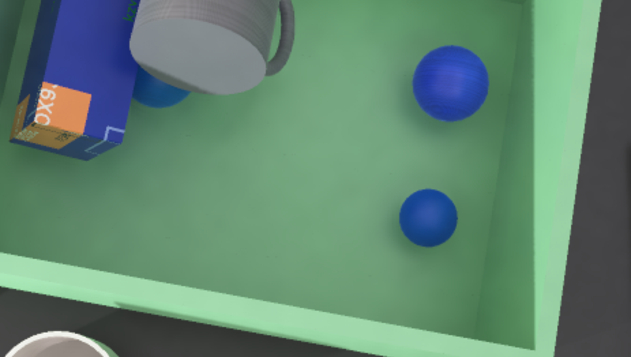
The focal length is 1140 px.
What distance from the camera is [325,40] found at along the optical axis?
875mm

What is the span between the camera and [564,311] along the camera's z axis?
33.84 inches

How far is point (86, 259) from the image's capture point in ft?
2.72

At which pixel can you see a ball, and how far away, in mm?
(450, 83), 821 mm

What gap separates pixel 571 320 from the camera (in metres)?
0.86

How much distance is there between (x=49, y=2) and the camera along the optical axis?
79.2 centimetres

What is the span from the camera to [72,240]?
0.83 meters
